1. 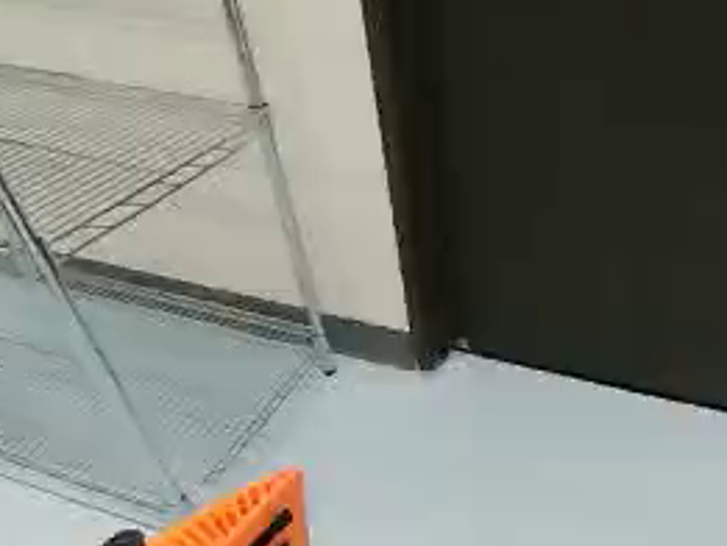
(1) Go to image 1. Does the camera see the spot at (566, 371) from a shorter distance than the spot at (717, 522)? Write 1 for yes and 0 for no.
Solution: 0
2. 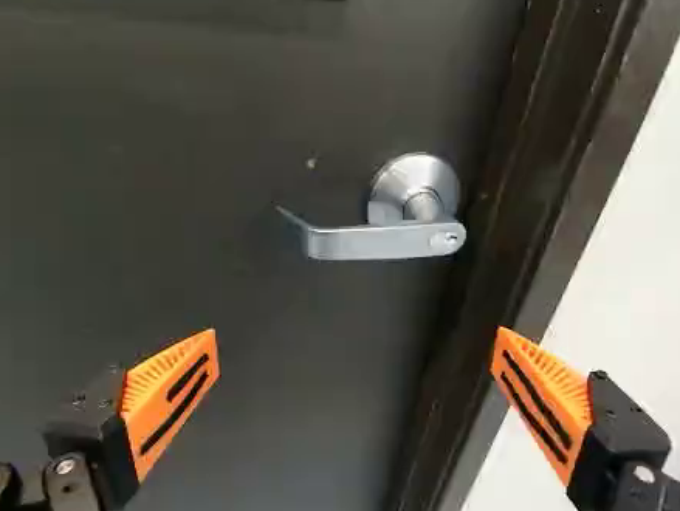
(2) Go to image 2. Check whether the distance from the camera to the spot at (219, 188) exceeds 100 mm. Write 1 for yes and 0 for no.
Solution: 1
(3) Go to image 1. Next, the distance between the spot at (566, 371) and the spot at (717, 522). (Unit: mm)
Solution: roughly 438 mm
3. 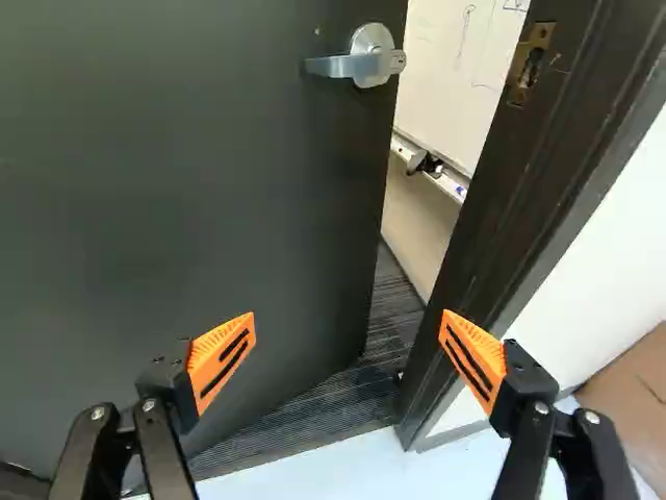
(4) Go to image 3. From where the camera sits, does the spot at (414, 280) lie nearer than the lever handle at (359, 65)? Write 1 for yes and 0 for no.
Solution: 0
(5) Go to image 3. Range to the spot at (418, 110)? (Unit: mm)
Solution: That's 954 mm.
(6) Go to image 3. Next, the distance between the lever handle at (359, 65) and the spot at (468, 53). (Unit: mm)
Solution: It comes to 587 mm.
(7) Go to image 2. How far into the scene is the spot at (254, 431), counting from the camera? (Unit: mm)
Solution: Its depth is about 431 mm.
